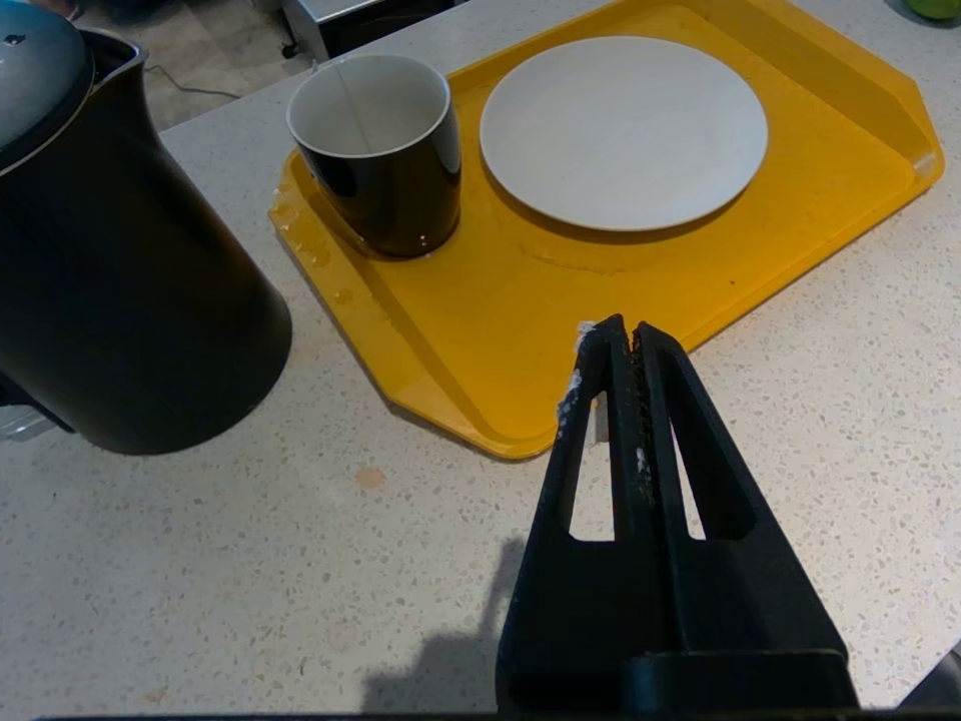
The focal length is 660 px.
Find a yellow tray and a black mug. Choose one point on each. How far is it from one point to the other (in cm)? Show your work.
Yellow tray: pixel (459, 318), depth ~ 40.1 cm
Black mug: pixel (370, 108), depth ~ 40.0 cm
Gap in the image plane ~ 13.9 cm
Depth gap = 40.1 - 40.0 = 0.1 cm
Total distance = sqrt(gap in the image plane**2 + depth gap**2) = sqrt(13.9**2 + 0.1**2) = 13.9 cm
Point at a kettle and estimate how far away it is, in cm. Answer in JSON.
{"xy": [108, 311], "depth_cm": 28.3}
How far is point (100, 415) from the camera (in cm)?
32.5
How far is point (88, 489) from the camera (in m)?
0.348
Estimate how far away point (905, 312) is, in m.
0.400
